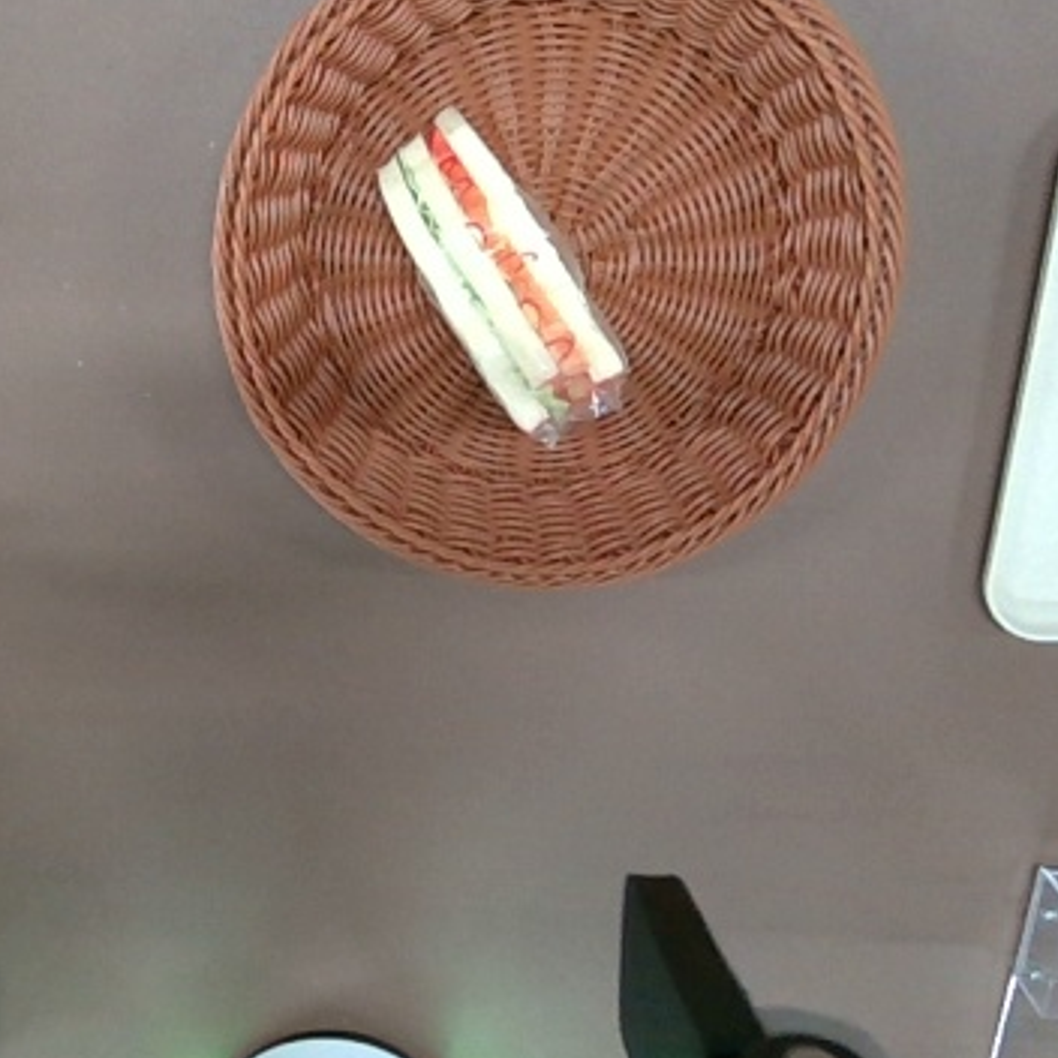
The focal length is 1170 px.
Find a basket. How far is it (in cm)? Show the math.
Location: (311, 356)
Edge pixels: (218, 209), (901, 271)
Apparent size = √((901 - 218)² + (271 - 209)²) = 686 px
True size ≈ 29.0 cm
Distance = focal length × true size / apparent size = 1170 × 29.0 / 686 = 49.5 cm
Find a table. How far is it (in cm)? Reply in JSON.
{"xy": [10, 626], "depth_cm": 63.1}
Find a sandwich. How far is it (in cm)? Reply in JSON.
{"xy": [503, 278], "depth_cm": 46.3}
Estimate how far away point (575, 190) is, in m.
0.518
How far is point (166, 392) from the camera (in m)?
0.582
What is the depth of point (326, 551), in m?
0.607
